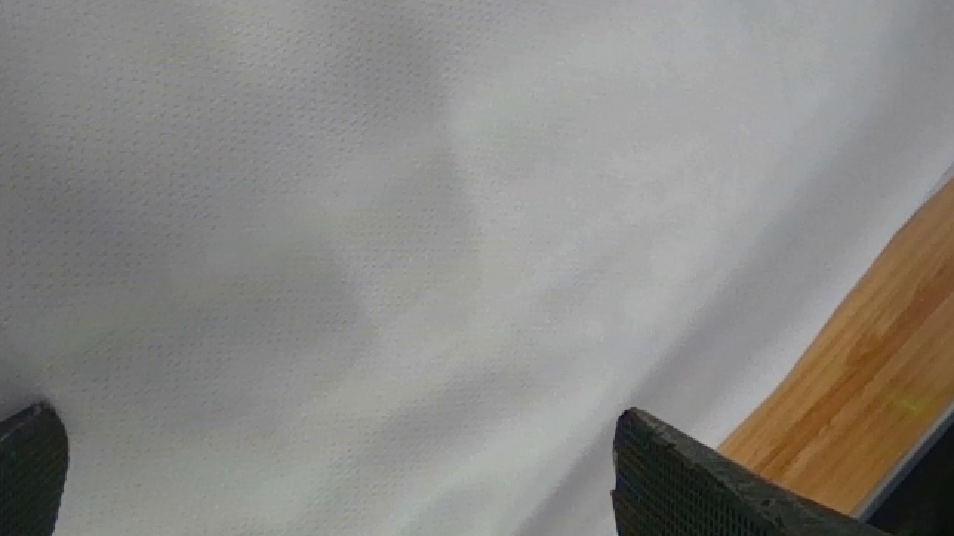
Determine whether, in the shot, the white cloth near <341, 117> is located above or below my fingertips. above
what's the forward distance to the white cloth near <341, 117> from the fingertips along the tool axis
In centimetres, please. 4.9 centimetres
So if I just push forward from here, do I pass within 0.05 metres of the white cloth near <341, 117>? yes
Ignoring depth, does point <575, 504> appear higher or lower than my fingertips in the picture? lower
